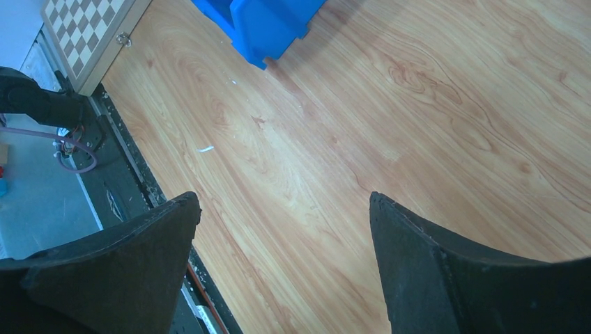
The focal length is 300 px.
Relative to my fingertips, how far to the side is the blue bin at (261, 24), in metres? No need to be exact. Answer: left by 0.03 metres
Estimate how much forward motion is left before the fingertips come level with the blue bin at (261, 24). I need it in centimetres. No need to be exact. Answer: ~24 centimetres
